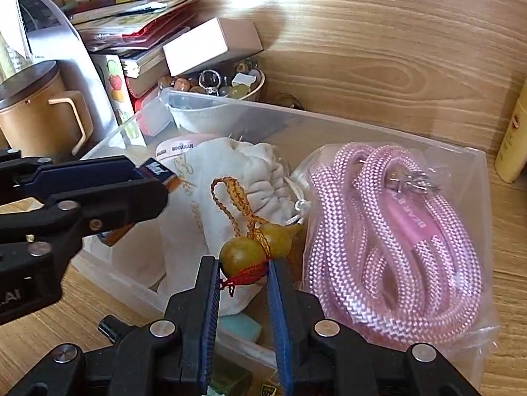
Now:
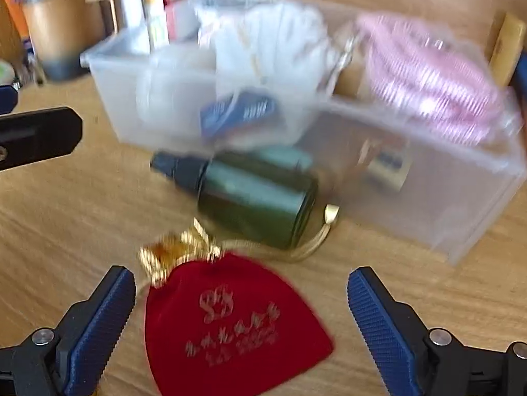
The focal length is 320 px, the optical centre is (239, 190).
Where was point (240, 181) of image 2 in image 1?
hidden
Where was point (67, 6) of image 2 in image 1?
[32, 113]
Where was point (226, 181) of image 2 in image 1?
hidden
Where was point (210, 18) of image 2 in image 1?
[177, 118]
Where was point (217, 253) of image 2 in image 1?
out of view
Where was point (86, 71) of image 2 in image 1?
hidden
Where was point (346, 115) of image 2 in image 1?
[252, 355]
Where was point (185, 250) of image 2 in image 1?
out of view
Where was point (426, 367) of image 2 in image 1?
on the gripper
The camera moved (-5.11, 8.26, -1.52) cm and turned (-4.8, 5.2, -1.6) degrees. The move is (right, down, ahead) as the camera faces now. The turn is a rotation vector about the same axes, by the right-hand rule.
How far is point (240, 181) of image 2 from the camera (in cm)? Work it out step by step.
Same point in image 1: hidden, so can't triangulate
Depth ≈ 15.3 cm
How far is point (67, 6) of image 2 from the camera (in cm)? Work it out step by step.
Same point in image 1: (32, 113)
Lens distortion: too large to triangulate
Depth ≈ 24.9 cm
